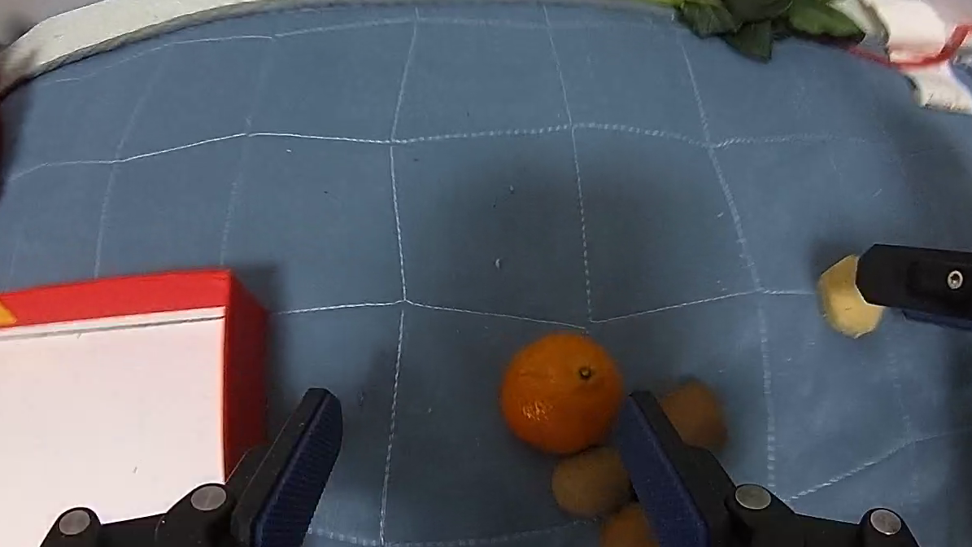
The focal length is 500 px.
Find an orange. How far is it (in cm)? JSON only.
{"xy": [560, 391], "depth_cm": 12.5}
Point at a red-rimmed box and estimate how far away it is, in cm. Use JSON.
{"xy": [104, 396], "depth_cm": 13.8}
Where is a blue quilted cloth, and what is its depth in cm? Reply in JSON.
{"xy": [433, 186], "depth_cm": 17.3}
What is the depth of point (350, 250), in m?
0.163
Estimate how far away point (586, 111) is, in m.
0.188
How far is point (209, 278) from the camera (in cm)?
13.1
